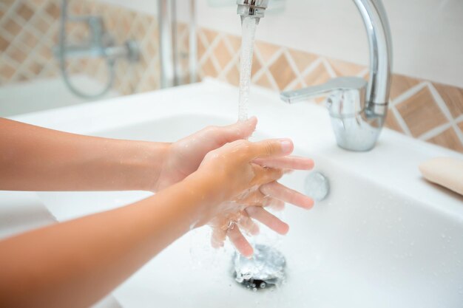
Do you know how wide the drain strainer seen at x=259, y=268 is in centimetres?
6.3 cm
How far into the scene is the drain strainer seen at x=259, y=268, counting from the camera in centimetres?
67.5 cm
